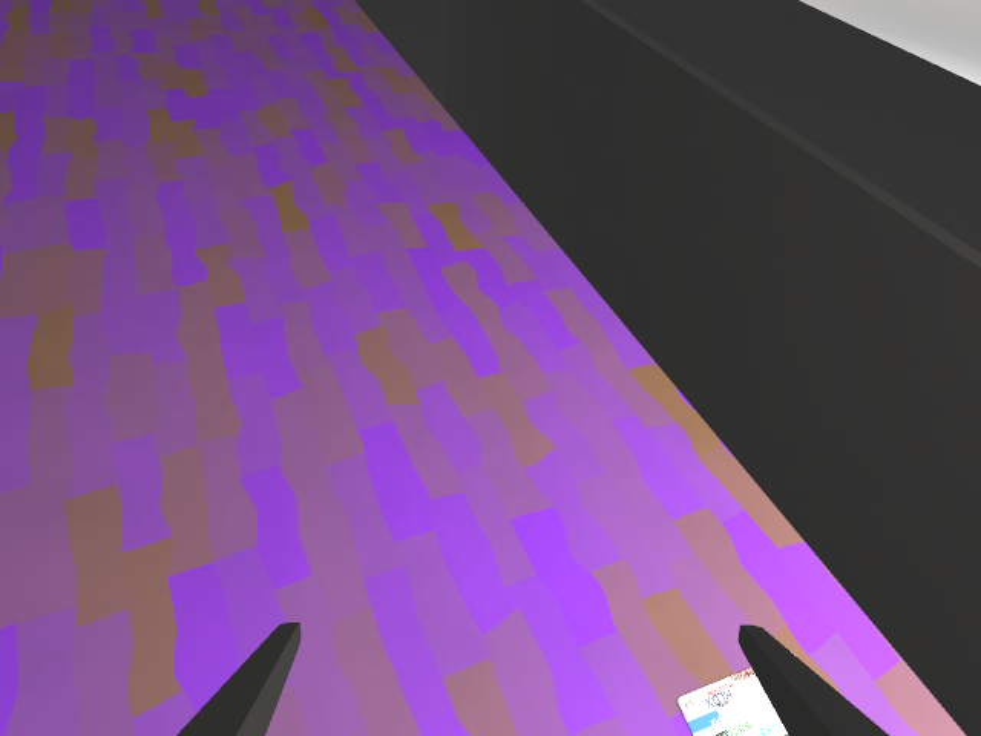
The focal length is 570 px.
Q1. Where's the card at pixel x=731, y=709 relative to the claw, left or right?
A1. Confirmed: right.

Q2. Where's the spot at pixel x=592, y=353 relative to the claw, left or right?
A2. Confirmed: right.

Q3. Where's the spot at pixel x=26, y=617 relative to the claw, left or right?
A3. Confirmed: left.

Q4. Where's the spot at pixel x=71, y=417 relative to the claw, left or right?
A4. Confirmed: left.

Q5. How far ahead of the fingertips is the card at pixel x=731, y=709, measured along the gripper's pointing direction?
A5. The card at pixel x=731, y=709: 17.8 cm.

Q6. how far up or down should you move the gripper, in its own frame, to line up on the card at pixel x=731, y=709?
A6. Roughly 19.0 cm down.

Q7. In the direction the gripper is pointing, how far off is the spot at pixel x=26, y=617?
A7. 19.5 cm ahead.

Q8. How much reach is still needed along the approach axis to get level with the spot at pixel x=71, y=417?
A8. Approximately 30.5 cm.

